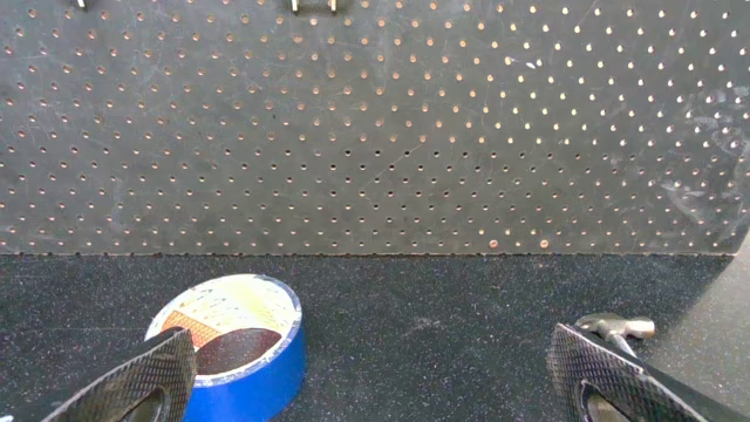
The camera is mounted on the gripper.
The left/right gap between the gripper fingers and the hammer measures 17.4cm right.
The left/right gap between the gripper fingers and the tape roll measures 10.2cm left.
The tape roll lies ahead of the gripper tips, along the gripper axis, by 14.0cm.
Only counting the approach direction, the hammer is forward of the fingertip plane by 14.4cm.
